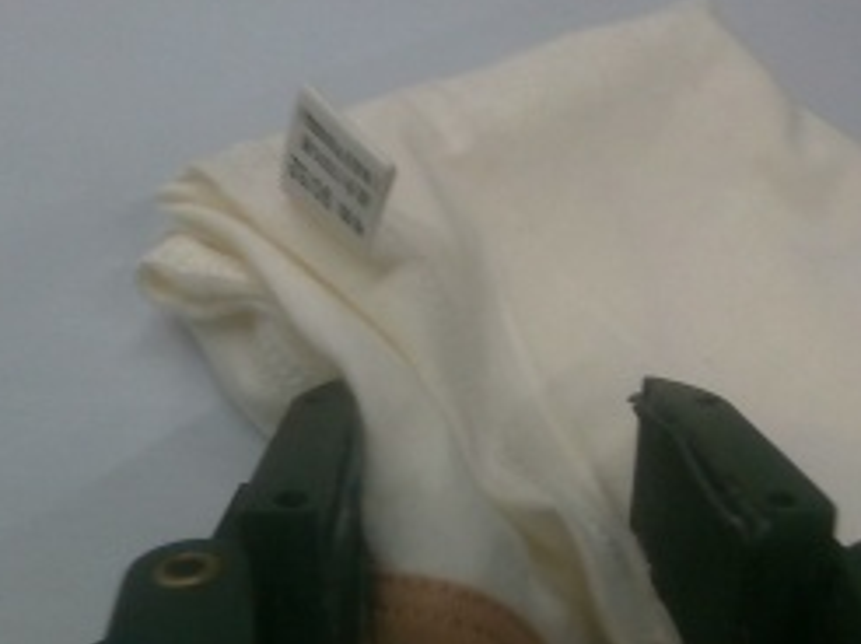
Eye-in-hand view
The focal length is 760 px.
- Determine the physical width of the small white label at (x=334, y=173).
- 15 mm
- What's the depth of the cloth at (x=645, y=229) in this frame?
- 136 mm
